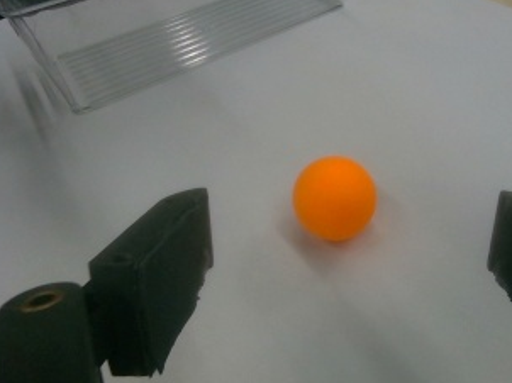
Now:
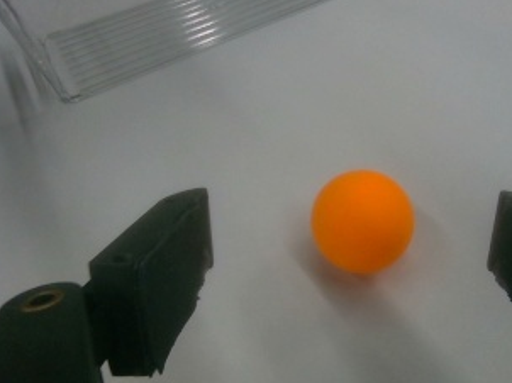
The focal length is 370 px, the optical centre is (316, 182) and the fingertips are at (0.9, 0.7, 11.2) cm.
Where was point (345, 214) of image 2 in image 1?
[320, 191]
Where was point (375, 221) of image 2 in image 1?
[345, 196]
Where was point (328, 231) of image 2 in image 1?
[307, 209]
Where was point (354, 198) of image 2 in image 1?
[327, 180]
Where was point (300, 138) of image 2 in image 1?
[284, 138]
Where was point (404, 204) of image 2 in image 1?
[369, 184]
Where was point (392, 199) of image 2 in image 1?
[360, 180]
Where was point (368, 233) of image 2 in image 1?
[340, 206]
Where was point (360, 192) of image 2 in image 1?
[332, 175]
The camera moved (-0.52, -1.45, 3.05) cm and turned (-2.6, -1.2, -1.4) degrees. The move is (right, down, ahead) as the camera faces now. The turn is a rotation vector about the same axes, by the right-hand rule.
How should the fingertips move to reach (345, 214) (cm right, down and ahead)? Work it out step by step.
In image 1: (320, 191)
Lens distortion: small
Without the rotation = (320, 191) rotated by (2.6, 1.2, 1.4) degrees = (328, 174)
Shift in y = 174 − 214 = -40 px
Pixels from centre = 174 − 182 = -8 px
Depth = (focal length × move down − pixels from centre × move ahead) ÷ shift = (370 × (-1.45) − (-8) × 3.05) ÷ (-40) = (-536.5 − (-24.4)) ÷ (-40) = -512.1 ÷ (-40) = 12.8 cm
Right of the camera = (x − centre x) × depth ÷ focal length = (345 − 316) × 12.8 ÷ 370 = 1.0 cm
Down from the camera = (y − centre y) × depth ÷ focal length = (214 − 182) × 12.8 ÷ 370 = 1.1 cm
From the fingertips = (right, down, depth) − fingertips = (1.0, 1.1, 12.8) − (0.9, 0.7, 11.2) = (0.1, 0.4, 1.6) cm
Is that point where the fingertips would close? maybe
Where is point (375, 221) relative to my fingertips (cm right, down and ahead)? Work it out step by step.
In image 1: (345, 196)
Lens distortion: small
Without the rotation = (345, 196) rotated by (2.6, 1.2, 1.4) degrees = (353, 180)
Shift in y = 180 − 221 = -41 px
Pixels from centre = 180 − 182 = -2 px
Depth = (focal length × move down − pixels from centre × move ahead) ÷ shift = (370 × (-1.45) − (-2) × 3.05) ÷ (-41) = (-536.5 − (-6.1)) ÷ (-41) = -530.4 ÷ (-41) = 12.9 cm
Right of the camera = (x − centre x) × depth ÷ focal length = (375 − 316) × 12.9 ÷ 370 = 2.1 cm
Down from the camera = (y − centre y) × depth ÷ focal length = (221 − 182) × 12.9 ÷ 370 = 1.4 cm
From the fingertips = (right, down, depth) − fingertips = (2.1, 1.4, 12.9) − (0.9, 0.7, 11.2) = (1.2, 0.7, 1.7) cm
Is that point where the fingertips would close? maybe
